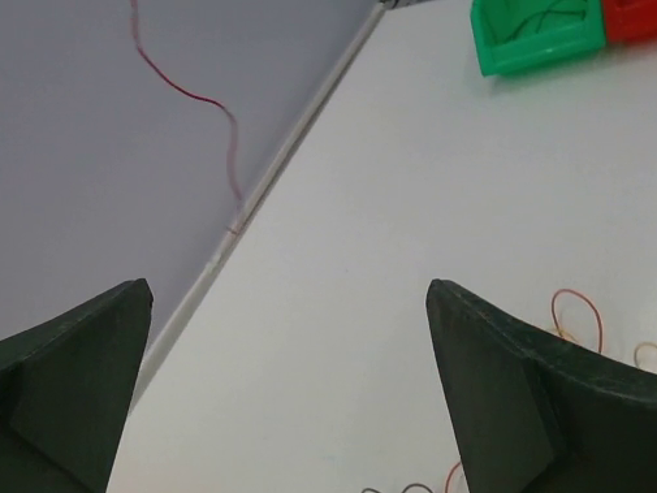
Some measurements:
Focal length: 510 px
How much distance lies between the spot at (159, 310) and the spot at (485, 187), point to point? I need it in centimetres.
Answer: About 42.7 centimetres
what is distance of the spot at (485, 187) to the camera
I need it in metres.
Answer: About 0.502 metres
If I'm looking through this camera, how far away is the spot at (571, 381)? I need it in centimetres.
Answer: About 7.5 centimetres
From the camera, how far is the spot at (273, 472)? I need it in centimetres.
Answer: About 45.1 centimetres
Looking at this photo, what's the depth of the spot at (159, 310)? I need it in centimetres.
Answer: About 65.4 centimetres
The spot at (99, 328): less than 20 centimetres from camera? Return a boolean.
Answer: True
